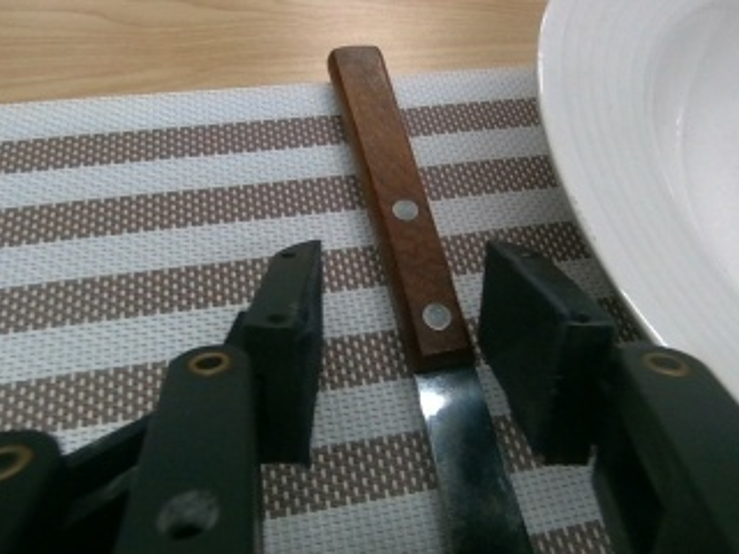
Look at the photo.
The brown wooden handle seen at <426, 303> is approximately 0.5 in in width.
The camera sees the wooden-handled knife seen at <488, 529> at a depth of 3.6 in.
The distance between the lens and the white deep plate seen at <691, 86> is 5.3 in.
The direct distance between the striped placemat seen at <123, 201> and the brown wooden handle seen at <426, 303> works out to 3.1 in.
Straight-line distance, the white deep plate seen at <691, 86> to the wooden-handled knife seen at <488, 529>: 5.0 in.
